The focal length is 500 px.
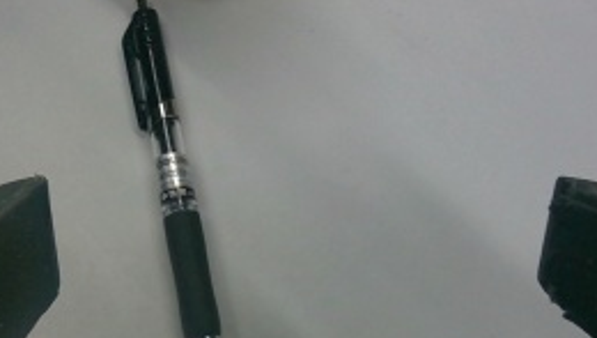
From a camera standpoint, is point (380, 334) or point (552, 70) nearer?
point (380, 334)

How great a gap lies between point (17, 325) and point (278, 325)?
8.7 cm

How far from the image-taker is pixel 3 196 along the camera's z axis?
0.078 metres

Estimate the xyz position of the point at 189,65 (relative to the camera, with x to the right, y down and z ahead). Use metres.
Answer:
(-0.042, -0.040, 0.189)

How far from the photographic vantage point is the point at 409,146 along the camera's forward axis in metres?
0.185

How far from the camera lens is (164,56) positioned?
0.182 meters

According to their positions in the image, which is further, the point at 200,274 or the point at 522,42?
the point at 522,42

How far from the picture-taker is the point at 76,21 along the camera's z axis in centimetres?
19.1

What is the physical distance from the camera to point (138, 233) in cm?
15.8

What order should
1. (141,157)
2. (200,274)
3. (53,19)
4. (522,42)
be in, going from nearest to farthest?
(200,274) → (141,157) → (53,19) → (522,42)

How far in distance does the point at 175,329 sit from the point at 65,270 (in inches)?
1.56

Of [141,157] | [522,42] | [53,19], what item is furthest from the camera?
[522,42]

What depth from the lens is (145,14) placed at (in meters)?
0.186

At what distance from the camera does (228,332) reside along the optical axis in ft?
0.487

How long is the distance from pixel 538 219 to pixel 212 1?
14.8 cm

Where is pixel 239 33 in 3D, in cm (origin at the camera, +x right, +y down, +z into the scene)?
(-2.4, -5.4, 19.9)

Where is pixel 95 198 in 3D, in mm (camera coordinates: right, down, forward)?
(-68, 10, 161)

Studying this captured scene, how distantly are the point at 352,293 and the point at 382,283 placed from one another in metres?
0.010

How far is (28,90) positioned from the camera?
0.175 metres

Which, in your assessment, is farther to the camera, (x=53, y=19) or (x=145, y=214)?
(x=53, y=19)

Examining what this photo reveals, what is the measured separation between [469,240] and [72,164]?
0.137m

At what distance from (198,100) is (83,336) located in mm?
89

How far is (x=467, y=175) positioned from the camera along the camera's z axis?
18.3cm
